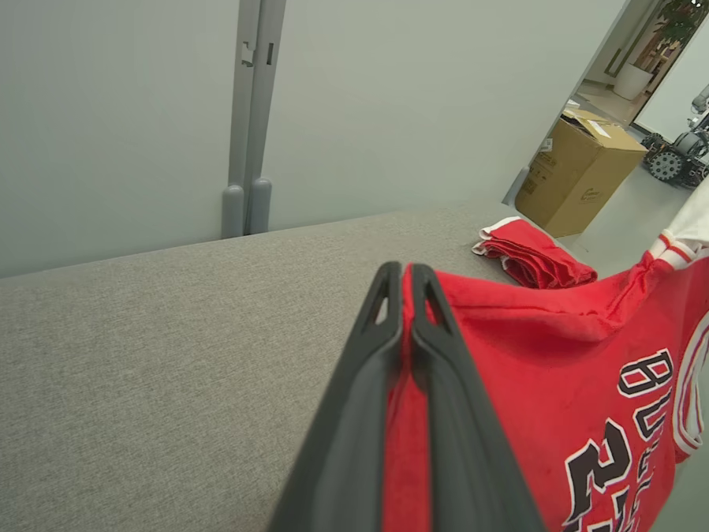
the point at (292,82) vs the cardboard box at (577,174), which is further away the cardboard box at (577,174)
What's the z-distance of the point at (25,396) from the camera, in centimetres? about 28.5 centimeters
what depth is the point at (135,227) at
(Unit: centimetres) about 68.9 centimeters
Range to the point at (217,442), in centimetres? about 29.1 centimeters
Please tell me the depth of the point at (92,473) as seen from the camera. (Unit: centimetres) about 26.1 centimeters
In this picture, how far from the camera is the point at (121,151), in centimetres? about 59.7 centimeters
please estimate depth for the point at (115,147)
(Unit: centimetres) about 58.9 centimeters
